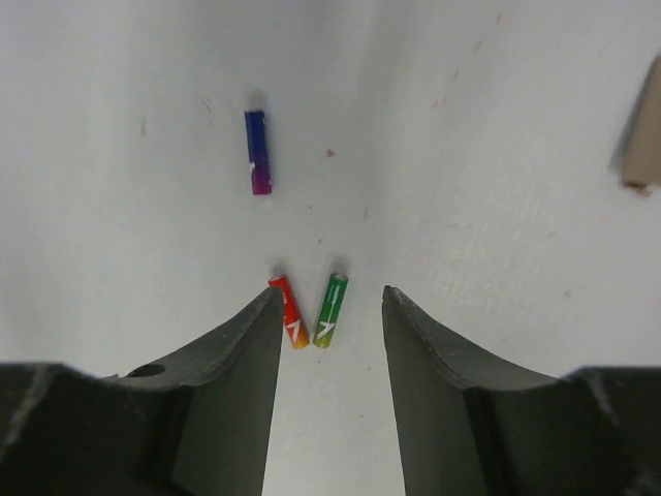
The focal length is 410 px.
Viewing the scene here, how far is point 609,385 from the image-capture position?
0.033 metres

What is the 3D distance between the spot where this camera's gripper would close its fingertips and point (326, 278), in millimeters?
77

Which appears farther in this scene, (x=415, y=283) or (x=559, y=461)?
(x=415, y=283)

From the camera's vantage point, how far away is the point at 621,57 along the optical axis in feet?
0.593

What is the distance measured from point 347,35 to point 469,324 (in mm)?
162

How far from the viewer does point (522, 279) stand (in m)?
0.212

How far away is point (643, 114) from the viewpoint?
181 mm

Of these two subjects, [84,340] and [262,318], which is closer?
[262,318]

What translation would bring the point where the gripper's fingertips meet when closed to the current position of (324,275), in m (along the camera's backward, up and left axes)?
(-0.077, 0.003, 0.005)

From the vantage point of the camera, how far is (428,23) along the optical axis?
0.617 ft

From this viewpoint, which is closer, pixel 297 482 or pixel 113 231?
pixel 113 231

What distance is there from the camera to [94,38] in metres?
0.212

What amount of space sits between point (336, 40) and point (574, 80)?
11.4 cm

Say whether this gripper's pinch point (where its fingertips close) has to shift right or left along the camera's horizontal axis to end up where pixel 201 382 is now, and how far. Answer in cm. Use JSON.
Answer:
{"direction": "left", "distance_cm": 2.1}

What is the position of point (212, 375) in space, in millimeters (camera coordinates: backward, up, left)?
(-73, -23, 22)

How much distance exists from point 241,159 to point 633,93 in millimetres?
192

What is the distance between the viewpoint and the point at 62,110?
0.736 feet

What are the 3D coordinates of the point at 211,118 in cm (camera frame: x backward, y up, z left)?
(-21.4, 7.0, 6.6)

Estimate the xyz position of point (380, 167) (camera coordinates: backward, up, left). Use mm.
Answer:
(-208, 42, -23)

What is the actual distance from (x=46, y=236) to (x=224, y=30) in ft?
0.542

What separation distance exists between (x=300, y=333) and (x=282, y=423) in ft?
0.227

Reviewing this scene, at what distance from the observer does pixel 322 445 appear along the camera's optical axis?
0.256 metres

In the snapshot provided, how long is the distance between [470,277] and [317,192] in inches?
3.67

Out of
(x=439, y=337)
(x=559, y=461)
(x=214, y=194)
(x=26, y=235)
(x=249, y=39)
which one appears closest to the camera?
(x=559, y=461)

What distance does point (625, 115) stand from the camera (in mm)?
186

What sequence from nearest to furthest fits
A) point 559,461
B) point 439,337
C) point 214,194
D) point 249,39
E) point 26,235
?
1. point 559,461
2. point 439,337
3. point 249,39
4. point 214,194
5. point 26,235

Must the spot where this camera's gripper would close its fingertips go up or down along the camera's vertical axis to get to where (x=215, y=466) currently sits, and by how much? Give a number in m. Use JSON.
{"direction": "down", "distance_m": 0.022}
